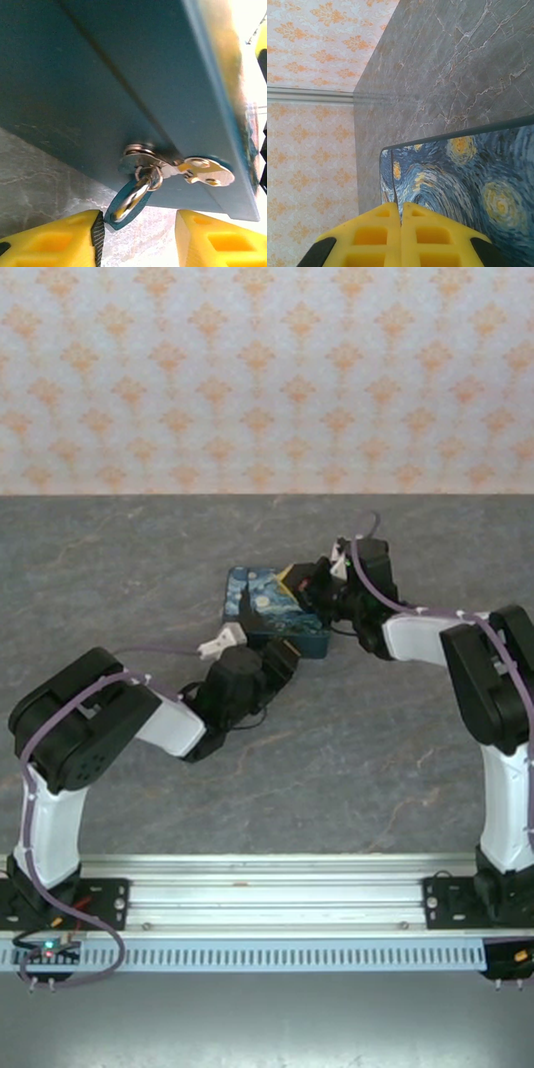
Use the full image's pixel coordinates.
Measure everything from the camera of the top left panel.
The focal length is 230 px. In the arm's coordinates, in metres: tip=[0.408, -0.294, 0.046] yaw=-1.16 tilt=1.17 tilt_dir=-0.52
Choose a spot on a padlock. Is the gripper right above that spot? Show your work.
Padlock: pixel (127, 205)
Spot straight below the gripper: (81, 213)
Error right in the picture: about -0.015 m (measured parallel to the ground, though from here the point appears right of the landing spot)
Error up in the picture: about 0.009 m
Picture right, in the arm's axes = (cos(yaw), sin(yaw)) = (cos(-1.16), sin(-1.16)) = (0.399, -0.917)
Picture up, in the arm's axes = (-sin(yaw), cos(yaw)) = (0.917, 0.399)
Move = error right * picture right + error up * picture up = -0.015 * (0.399, -0.917) + 0.009 * (0.917, 0.399) = (0.002, 0.017) m
Goal = tip + move = (0.408, -0.294) + (0.002, 0.017) = (0.410, -0.277) m
Distance to move = sqrt(0.002^2 + 0.017^2) = 0.017 m
Lined up (within 0.02 m)? 0.017 < 0.02, so yes
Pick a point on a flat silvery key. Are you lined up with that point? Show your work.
Flat silvery key: pixel (207, 171)
Spot straight below the gripper: (81, 213)
Error right in the picture: about -0.012 m (measured parallel to the ground, though from here the point appears right of the landing spot)
Error up in the picture: about 0.020 m
Picture right, in the arm's axes = (cos(yaw), sin(yaw)) = (cos(-1.16), sin(-1.16)) = (0.399, -0.917)
Picture up, in the arm's axes = (-sin(yaw), cos(yaw)) = (0.917, 0.399)
Move = error right * picture right + error up * picture up = -0.012 * (0.399, -0.917) + 0.020 * (0.917, 0.399) = (0.014, 0.019) m
Goal = tip + move = (0.408, -0.294) + (0.014, 0.019) = (0.422, -0.275) m
Distance to move = sqrt(0.014^2 + 0.019^2) = 0.024 m
Lined up (within 0.02 m)? 0.024 >= 0.02, so no
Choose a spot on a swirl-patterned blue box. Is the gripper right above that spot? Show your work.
Swirl-patterned blue box: pixel (70, 74)
Spot straight below the gripper: (81, 213)
Error right in the picture: about -0.053 m
Error up in the picture: about 0.042 m
Picture right, in the arm's axes = (cos(yaw), sin(yaw)) = (cos(-1.16), sin(-1.16)) = (0.399, -0.917)
Picture up, in the arm's axes = (-sin(yaw), cos(yaw)) = (0.917, 0.399)
Move = error right * picture right + error up * picture up = -0.053 * (0.399, -0.917) + 0.042 * (0.917, 0.399) = (0.017, 0.065) m
Goal = tip + move = (0.408, -0.294) + (0.017, 0.065) = (0.425, -0.229) m
Distance to move = sqrt(0.017^2 + 0.065^2) = 0.067 m
Lined up (within 0.02 m)? 0.067 >= 0.02, so no
